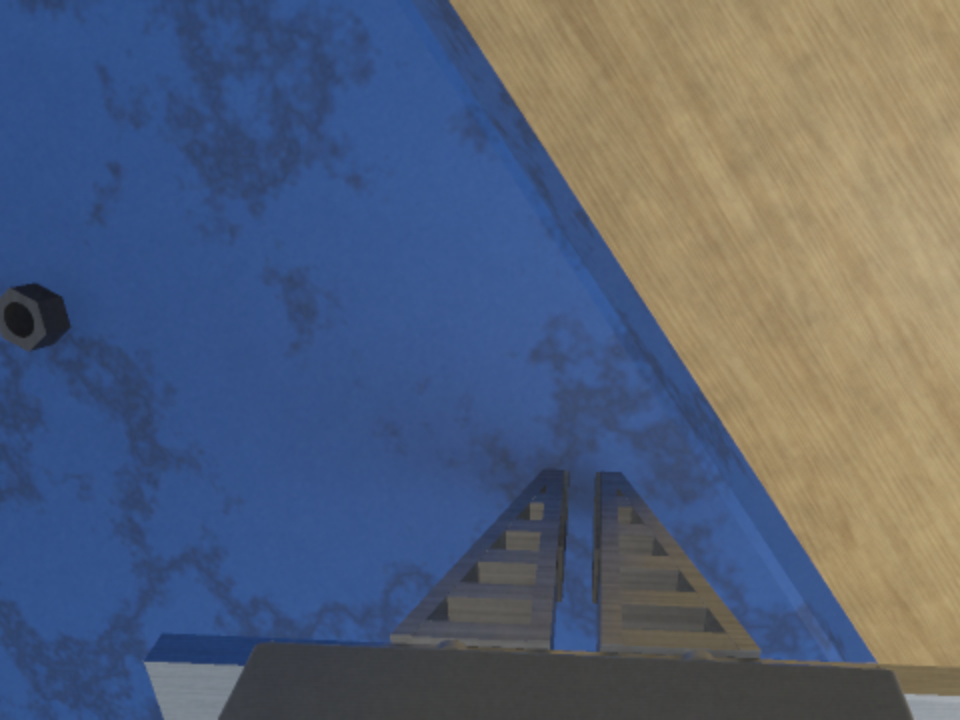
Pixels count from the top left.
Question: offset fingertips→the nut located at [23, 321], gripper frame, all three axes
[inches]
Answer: 5.1 in left, 0.9 in up and 1.3 in forward.

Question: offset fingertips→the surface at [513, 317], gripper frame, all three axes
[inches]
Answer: 0.6 in left, 1.3 in up and 0.5 in forward.

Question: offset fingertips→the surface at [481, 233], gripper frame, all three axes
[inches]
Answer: 0.8 in left, 2.0 in up and 0.7 in forward.

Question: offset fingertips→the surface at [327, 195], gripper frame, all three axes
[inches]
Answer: 2.1 in left, 2.2 in up and 1.0 in forward.

